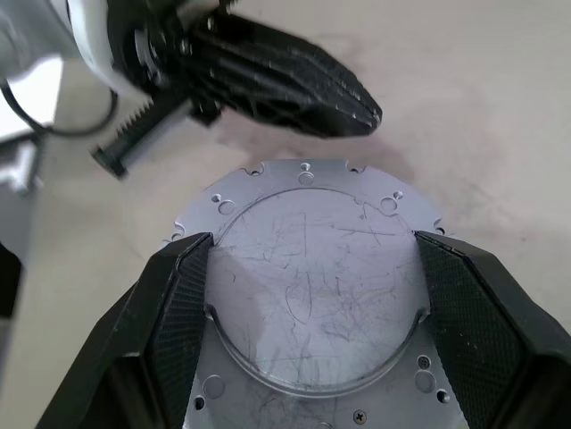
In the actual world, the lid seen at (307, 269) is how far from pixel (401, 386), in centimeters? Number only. 3.7
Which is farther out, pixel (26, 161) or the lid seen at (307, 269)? pixel (26, 161)
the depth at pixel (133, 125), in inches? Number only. 5.5
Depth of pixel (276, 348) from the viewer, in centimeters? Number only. 8.7
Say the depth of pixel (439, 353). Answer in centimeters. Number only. 8.5
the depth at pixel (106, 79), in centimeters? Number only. 14.1
